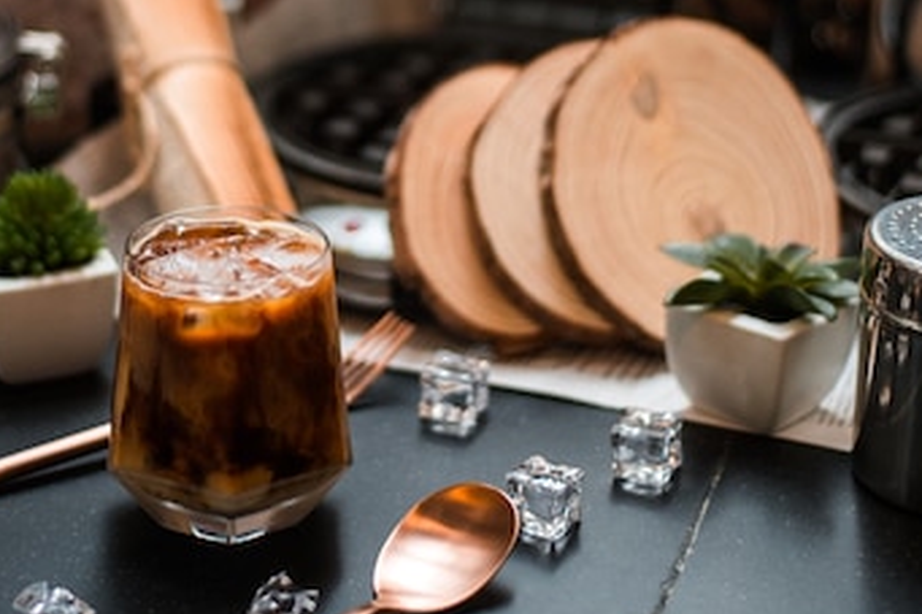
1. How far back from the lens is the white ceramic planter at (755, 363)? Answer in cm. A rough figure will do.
About 93 cm
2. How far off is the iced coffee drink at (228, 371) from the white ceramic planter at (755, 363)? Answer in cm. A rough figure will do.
About 19 cm
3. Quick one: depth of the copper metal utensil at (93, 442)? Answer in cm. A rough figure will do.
About 93 cm
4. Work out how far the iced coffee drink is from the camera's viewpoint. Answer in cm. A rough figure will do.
About 85 cm
